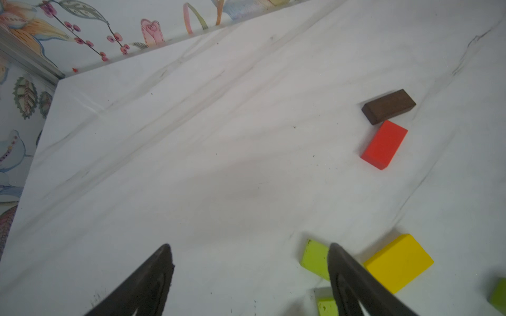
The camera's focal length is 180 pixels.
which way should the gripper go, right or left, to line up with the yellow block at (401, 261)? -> right
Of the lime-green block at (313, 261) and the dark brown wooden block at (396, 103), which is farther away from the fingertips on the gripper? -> dark brown wooden block
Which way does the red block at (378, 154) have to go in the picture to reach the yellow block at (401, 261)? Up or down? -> down
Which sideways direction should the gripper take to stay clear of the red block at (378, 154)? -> left
